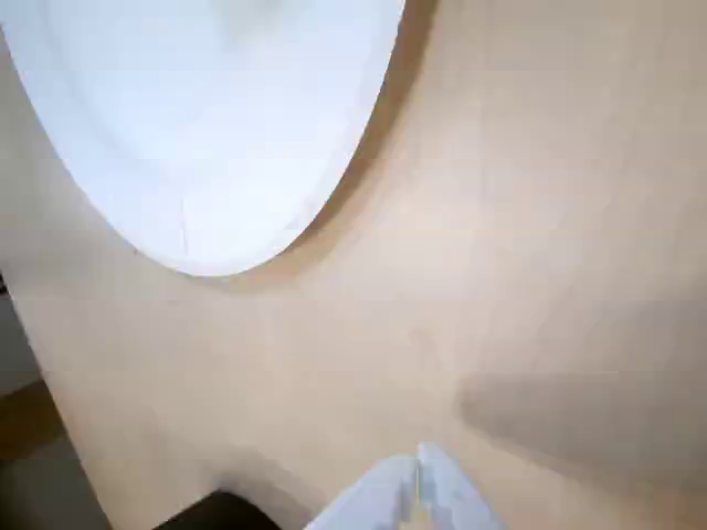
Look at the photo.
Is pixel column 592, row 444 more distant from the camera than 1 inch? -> yes
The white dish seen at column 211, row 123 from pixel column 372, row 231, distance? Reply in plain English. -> It comes to 2.2 inches.
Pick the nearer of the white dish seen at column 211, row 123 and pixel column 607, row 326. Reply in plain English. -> Pretty sure it's pixel column 607, row 326.
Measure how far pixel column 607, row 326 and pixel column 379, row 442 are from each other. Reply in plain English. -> Estimated: 2.6 inches.
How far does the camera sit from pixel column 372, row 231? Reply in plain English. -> Estimated at 3.5 inches.
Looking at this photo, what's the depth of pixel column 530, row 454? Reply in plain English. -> I'd say 3.4 inches.
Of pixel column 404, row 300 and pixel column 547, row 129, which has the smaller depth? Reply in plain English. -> Looks like pixel column 547, row 129.
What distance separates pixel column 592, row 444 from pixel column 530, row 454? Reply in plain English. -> I get 0.5 inches.
